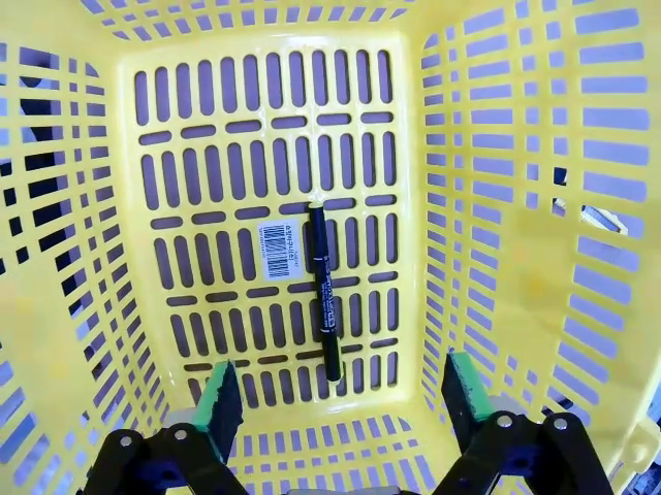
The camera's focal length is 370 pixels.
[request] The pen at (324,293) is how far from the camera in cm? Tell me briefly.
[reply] Estimated at 24.0 cm.
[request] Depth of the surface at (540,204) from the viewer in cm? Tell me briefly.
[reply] Close to 13.9 cm.
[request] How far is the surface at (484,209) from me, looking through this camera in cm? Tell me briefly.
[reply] 17.8 cm from the camera.
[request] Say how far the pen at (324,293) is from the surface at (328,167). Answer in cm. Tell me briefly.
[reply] approx 8.0 cm
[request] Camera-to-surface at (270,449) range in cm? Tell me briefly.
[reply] Roughly 24.8 cm.
